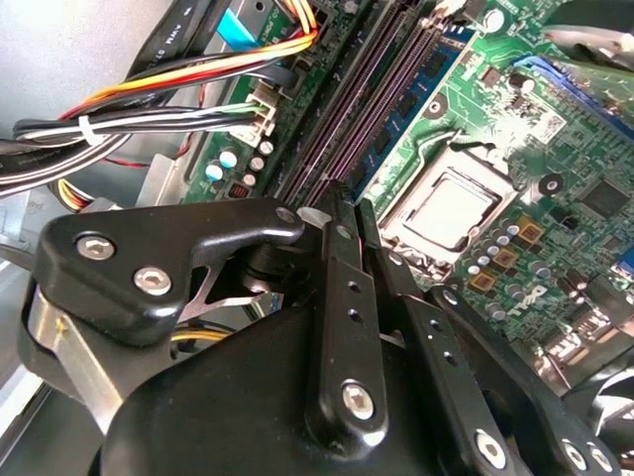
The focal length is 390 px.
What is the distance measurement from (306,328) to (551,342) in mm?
225

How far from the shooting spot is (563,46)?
135 millimetres

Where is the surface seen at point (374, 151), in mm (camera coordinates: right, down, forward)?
(26, -36, 170)

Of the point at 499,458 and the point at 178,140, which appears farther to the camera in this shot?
the point at 178,140

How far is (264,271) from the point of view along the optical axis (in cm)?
11.3

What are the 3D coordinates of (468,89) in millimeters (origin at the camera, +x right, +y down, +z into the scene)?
(66, -63, 169)

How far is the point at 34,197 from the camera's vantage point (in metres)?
0.16

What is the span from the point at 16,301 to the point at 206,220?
9.5cm

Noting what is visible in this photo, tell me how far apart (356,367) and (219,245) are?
4.4cm

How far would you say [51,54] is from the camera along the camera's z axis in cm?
17.5

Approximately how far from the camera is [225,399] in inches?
2.51

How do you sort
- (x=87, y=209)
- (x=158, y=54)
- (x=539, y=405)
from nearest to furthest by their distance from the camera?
(x=539, y=405) < (x=158, y=54) < (x=87, y=209)

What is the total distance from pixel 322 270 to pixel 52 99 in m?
0.17

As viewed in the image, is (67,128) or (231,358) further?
(67,128)

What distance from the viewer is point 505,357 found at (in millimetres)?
103

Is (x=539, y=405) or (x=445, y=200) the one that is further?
(x=445, y=200)

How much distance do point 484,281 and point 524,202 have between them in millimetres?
48

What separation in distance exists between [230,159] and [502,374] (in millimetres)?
137

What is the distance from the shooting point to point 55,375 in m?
0.08

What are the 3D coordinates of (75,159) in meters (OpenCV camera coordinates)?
(-0.081, -0.025, 0.131)

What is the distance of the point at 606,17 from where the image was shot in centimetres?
10.8

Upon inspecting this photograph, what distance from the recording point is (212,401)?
62 millimetres

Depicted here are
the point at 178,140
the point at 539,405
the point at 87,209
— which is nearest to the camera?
the point at 539,405
